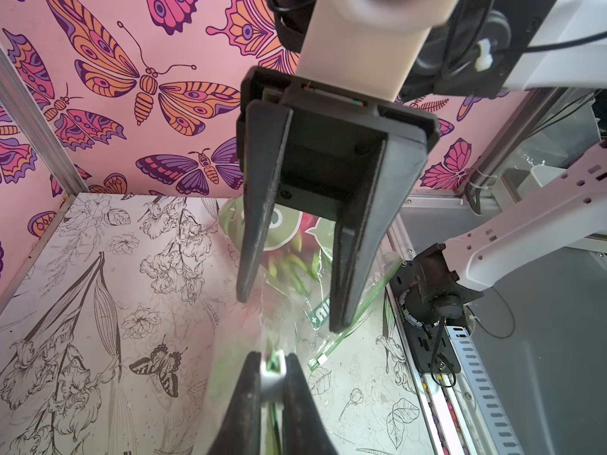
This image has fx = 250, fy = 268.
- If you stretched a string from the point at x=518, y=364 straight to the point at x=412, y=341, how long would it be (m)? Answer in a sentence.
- The point at x=518, y=364 and the point at x=412, y=341 are 0.189 m apart.
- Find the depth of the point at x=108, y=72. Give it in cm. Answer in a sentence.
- The point at x=108, y=72 appears at a camera distance of 42.7 cm.
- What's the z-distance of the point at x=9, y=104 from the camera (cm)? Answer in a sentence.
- From the lens, the point at x=9, y=104 is about 41.1 cm away.
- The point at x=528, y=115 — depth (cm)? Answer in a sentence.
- Seen from the camera, the point at x=528, y=115 lies at a depth of 58.1 cm.
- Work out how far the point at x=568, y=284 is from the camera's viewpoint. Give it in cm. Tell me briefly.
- The point at x=568, y=284 sits 62.3 cm from the camera.
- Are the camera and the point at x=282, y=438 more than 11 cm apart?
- No.
